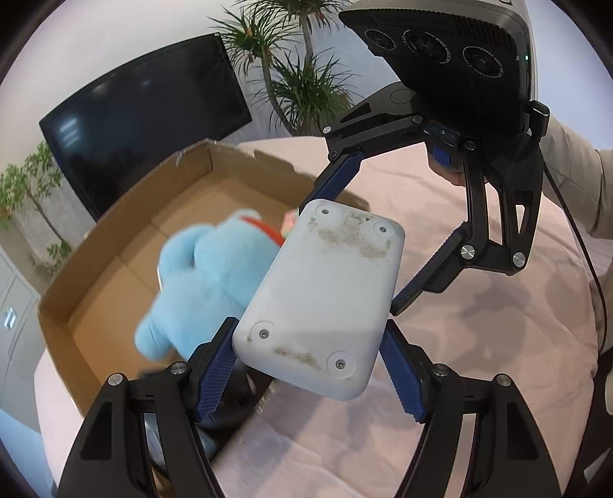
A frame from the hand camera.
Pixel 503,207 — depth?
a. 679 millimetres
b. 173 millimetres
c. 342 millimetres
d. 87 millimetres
d
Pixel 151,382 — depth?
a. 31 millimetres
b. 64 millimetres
b
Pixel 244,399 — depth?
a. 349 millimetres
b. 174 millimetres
b
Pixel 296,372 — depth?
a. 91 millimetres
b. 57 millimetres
a
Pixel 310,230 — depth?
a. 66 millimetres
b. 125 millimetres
b
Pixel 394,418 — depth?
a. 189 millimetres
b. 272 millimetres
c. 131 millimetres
a
